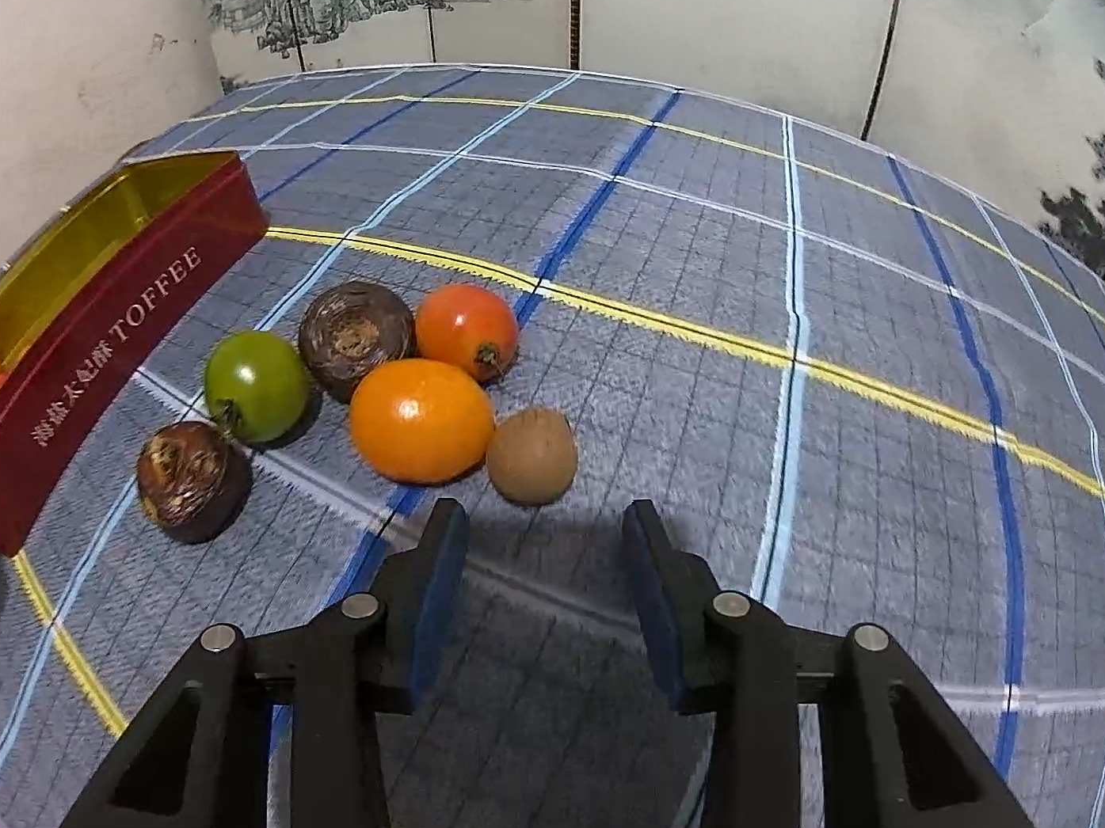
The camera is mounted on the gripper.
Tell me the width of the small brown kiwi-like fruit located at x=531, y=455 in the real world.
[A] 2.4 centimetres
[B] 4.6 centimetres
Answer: A
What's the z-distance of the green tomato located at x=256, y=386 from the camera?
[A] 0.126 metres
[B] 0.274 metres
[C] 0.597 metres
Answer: A
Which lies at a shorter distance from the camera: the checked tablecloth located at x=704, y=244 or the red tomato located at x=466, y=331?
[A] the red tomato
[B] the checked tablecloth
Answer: A
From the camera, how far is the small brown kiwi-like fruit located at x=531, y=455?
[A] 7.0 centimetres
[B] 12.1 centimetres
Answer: B
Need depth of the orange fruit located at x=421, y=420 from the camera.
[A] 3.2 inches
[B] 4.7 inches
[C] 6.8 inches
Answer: B
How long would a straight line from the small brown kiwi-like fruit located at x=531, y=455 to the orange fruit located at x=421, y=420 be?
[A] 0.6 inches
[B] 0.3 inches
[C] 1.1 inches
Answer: C
